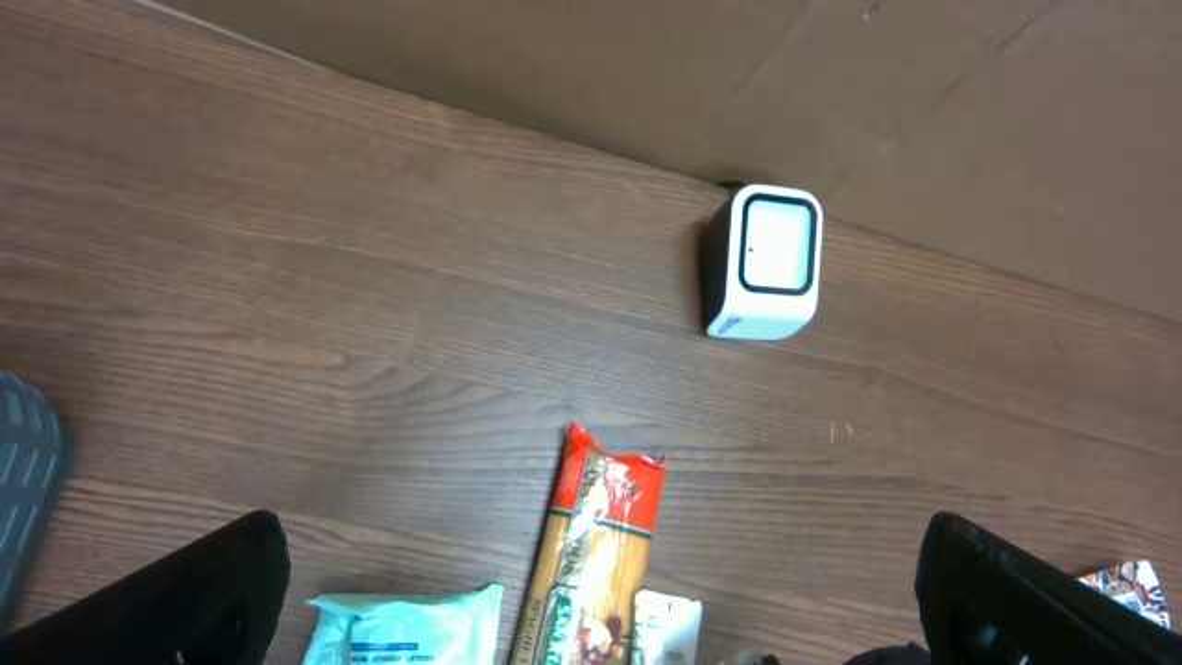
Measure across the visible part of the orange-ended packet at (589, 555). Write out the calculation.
Physical size ≈ 8.1 cm
Opposite edges: (542, 543), (644, 569)
Size in the image = sqrt((644 - 542)^2 + (569 - 543)^2) = 105 px
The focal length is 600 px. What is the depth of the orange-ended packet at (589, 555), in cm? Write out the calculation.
Depth = focal length * physical size / size in the image = 600 * 8.1 / 105 = 46.3 cm
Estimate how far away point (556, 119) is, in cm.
56.7
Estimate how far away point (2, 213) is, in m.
0.45
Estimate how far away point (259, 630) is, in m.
0.09
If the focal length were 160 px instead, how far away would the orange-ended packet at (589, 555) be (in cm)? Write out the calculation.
Depth = focal length * physical size / size in the image = 160 * 8.1 / 105 = 12.3 cm
